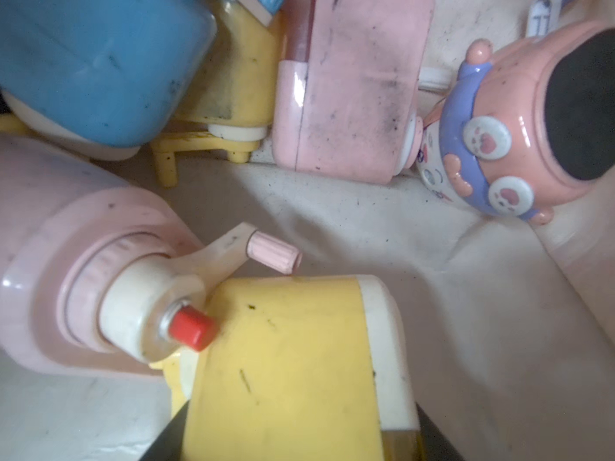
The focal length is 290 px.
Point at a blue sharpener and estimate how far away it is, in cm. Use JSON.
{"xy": [75, 63], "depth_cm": 9.5}
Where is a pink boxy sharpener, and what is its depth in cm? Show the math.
Location: (345, 85)
Opposite edges: (277, 78), (417, 90)
Size in the image = √((417 − 277)² + (90 − 78)²) = 141 px
Actual size ≈ 6.6 cm
Depth = focal length × actual size ÷ size in the image = 290 × 6.6 ÷ 141 = 13.6 cm
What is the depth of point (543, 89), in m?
0.107
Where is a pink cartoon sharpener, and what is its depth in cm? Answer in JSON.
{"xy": [518, 131], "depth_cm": 11.0}
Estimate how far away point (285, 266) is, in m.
0.104
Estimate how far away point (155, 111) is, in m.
0.112
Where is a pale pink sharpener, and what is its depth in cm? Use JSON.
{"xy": [21, 248], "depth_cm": 6.7}
